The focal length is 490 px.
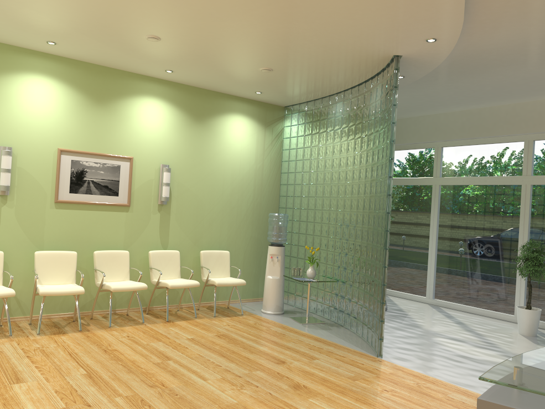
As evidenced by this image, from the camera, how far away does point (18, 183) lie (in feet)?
19.7

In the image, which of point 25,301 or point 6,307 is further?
point 25,301

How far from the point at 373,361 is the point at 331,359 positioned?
452mm

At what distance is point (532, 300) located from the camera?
7632 mm

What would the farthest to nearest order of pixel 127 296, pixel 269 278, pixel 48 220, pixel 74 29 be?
1. pixel 269 278
2. pixel 127 296
3. pixel 48 220
4. pixel 74 29

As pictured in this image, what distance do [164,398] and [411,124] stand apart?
7.26 m

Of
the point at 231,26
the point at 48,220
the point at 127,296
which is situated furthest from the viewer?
the point at 127,296

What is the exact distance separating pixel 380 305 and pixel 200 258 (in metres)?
3.18

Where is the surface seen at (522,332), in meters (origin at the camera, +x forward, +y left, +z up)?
(6.97, -3.55, -1.82)

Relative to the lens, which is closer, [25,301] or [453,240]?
[25,301]

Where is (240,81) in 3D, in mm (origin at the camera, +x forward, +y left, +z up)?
(6954, 447, 1747)

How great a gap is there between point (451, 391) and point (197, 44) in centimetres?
440

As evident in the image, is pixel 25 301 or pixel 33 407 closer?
pixel 33 407

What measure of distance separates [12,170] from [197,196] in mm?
2567

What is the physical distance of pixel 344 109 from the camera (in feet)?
23.3

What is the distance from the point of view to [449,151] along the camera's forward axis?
8.93m

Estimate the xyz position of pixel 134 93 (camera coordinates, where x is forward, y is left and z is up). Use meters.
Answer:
(6.87, 1.93, 1.55)

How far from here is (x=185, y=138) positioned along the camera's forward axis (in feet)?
24.2

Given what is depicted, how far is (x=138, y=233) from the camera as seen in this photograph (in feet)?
22.8

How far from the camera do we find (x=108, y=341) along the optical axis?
212 inches

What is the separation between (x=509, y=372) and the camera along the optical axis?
140 centimetres

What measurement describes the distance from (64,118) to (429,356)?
534cm

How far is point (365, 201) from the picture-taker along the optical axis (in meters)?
6.36
